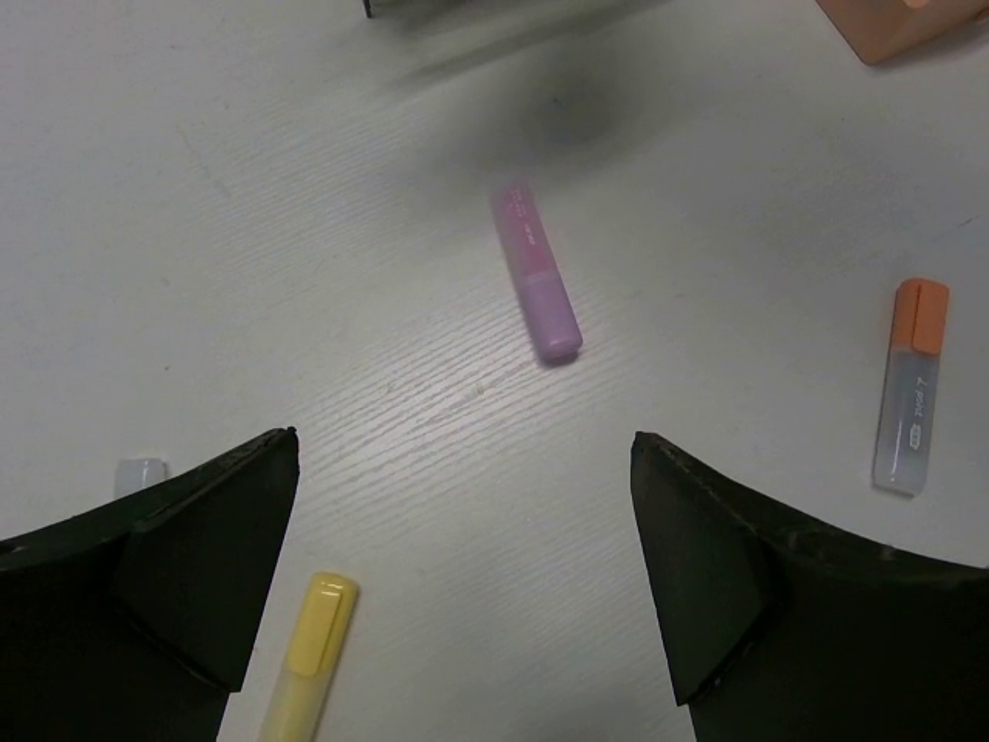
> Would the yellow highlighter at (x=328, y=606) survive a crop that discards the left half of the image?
No
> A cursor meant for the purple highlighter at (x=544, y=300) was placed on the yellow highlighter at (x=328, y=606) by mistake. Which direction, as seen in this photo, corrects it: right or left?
Right
